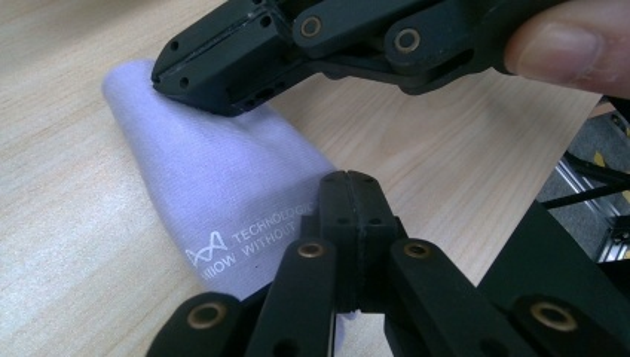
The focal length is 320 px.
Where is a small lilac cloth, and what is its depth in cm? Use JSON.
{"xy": [232, 170], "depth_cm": 9.1}
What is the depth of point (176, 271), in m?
0.109
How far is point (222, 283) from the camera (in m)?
0.080
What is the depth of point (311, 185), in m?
0.097
